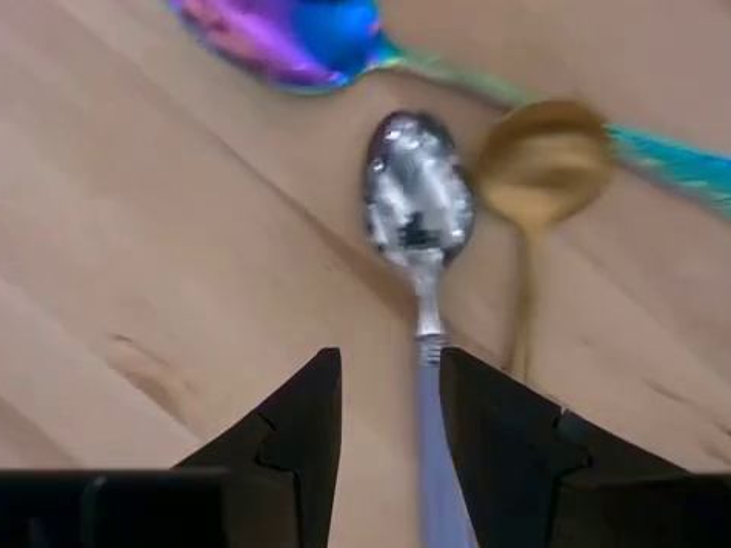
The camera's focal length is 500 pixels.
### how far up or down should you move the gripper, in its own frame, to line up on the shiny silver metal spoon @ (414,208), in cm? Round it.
up by 2 cm

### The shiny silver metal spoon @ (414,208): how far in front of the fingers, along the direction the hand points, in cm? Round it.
6 cm

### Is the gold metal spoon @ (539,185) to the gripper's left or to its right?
right

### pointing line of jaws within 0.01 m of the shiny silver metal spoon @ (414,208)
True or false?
false

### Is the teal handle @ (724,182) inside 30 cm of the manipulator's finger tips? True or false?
true

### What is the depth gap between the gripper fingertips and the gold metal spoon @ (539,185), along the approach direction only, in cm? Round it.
6 cm

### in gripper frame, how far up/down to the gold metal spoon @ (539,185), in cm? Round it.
up by 3 cm

